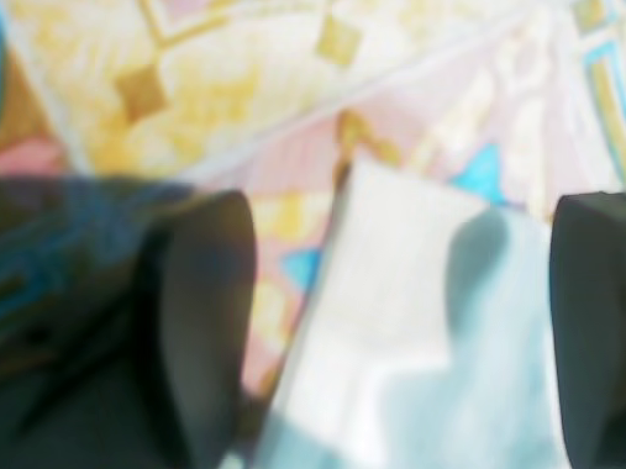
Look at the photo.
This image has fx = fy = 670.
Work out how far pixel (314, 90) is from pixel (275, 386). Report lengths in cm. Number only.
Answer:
5.4
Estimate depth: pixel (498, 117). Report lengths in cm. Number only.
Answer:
12.8
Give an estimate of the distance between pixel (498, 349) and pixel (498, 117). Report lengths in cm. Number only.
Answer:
4.6
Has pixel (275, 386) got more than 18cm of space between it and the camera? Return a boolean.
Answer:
false
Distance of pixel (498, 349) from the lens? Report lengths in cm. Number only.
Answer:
12.8
